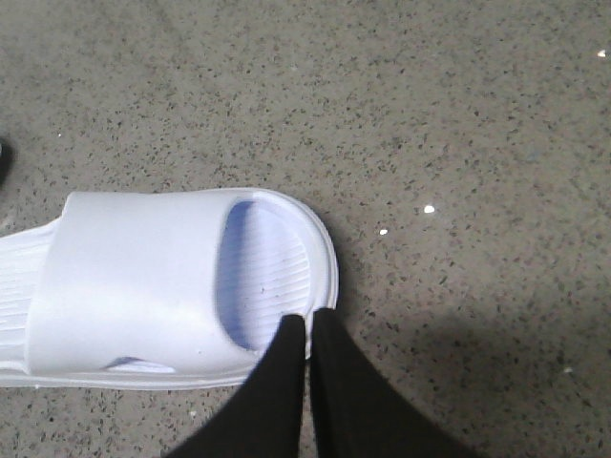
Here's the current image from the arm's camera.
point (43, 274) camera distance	199 millimeters
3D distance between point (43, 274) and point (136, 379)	61 millimeters
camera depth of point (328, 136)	265 millimeters
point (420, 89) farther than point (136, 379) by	51 millimeters
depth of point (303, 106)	282 millimeters
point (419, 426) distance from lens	67 millimeters
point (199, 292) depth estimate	192 millimeters
